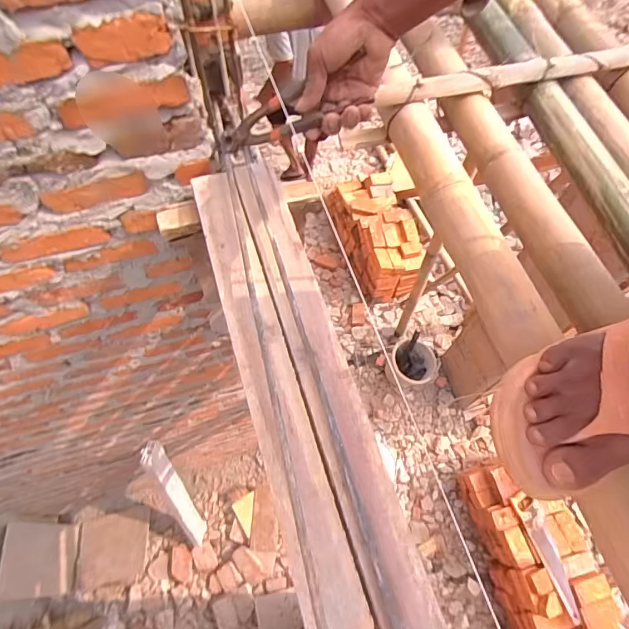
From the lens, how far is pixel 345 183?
8.457 ft

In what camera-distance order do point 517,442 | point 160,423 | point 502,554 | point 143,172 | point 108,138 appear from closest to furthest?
point 517,442 → point 108,138 → point 143,172 → point 160,423 → point 502,554

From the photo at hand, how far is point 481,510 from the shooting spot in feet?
6.407

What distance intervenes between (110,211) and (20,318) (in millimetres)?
303

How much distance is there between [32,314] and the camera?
2.500ft

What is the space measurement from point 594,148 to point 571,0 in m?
0.343

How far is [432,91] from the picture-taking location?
0.555 meters

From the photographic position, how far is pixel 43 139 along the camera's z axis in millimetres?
508

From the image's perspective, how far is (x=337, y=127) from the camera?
0.507 metres

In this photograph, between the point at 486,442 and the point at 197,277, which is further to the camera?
the point at 486,442

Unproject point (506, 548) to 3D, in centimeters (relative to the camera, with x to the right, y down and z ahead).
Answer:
(81.0, 98.6, 180.1)

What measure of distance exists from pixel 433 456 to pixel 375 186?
1.589 meters

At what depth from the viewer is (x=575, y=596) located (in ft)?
5.629

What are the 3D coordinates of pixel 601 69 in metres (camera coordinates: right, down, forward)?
(0.407, -0.348, 0.606)

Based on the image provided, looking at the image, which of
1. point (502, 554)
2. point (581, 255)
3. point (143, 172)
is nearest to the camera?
point (581, 255)

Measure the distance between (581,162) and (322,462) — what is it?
0.494m

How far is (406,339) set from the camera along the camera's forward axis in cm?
246.6

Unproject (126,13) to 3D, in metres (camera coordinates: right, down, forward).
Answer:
(-0.187, -0.299, 0.425)

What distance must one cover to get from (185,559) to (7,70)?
2.179 m

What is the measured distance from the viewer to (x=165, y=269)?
767 millimetres

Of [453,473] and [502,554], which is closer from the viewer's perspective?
[502,554]

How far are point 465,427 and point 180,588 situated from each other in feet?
5.367

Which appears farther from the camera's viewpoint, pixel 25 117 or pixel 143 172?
pixel 143 172
